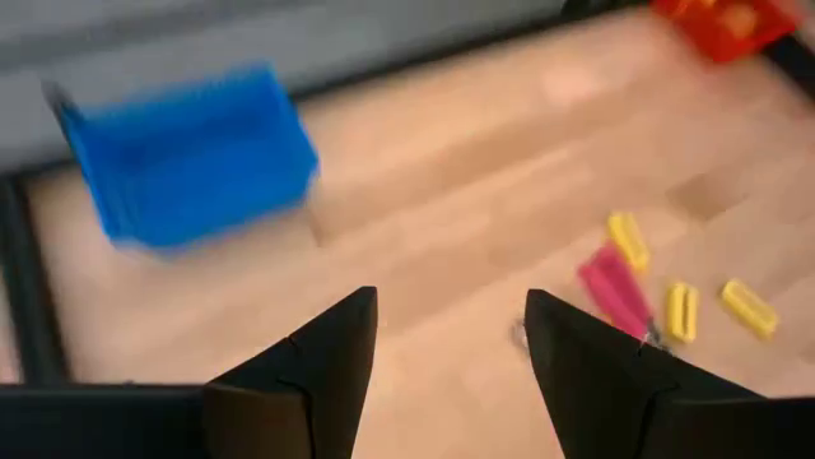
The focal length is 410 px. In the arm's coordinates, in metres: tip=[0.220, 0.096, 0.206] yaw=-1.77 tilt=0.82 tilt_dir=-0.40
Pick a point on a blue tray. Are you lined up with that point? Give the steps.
Blue tray: pixel (196, 154)
Where the gripper would land if lowered straight down: (363, 387)
Gap right in the image ~ -0.157 m
Gap up in the image ~ 0.191 m
Image right, in the arm's axes = (cos(yaw), sin(yaw)) = (cos(-1.77), sin(-1.77)) = (-0.198, -0.980)
Image up, in the arm's axes = (-sin(yaw), cos(yaw)) = (0.980, -0.198)
Move = gap right * image right + gap up * image up = -0.157 * (-0.198, -0.980) + 0.191 * (0.980, -0.198) = (0.218, 0.116) m
Target = tip + move = (0.220, 0.096) + (0.218, 0.116) = (0.438, 0.212) m
Distance to move = sqrt(0.218**2 + 0.116**2) = 0.247 m
Lined up (within 0.02 m)? 0.247 >= 0.02, so no
